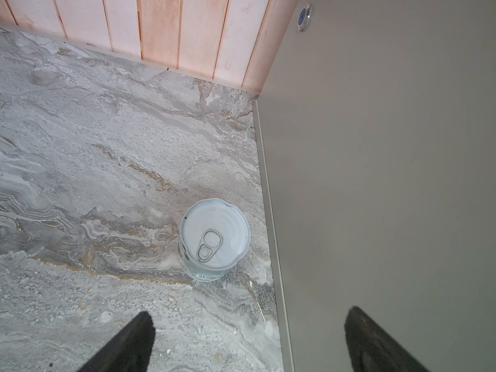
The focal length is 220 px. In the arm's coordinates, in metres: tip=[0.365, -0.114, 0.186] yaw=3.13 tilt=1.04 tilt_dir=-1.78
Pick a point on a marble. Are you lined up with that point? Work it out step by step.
Marble: at (134, 218)
Where the gripper would land if lowered straight down: (197, 332)
Error right in the image ~ -0.090 m
Error up in the image ~ 0.113 m
Image right, in the arm's axes = (cos(yaw), sin(yaw)) = (cos(3.13), sin(3.13)) = (-1.000, 0.012)
Image up, in the arm's axes = (-sin(yaw), cos(yaw)) = (-0.012, -1.000)
Move = error right * image right + error up * image up = -0.090 * (-1.000, 0.012) + 0.113 * (-0.012, -1.000) = (0.089, -0.114) m
Target = tip + move = (0.365, -0.114) + (0.089, -0.114) = (0.454, -0.228) m
Distance to move = sqrt(0.089**2 + (-0.114)**2) = 0.145 m
Lined up (within 0.02 m)? 0.145 >= 0.02, so no
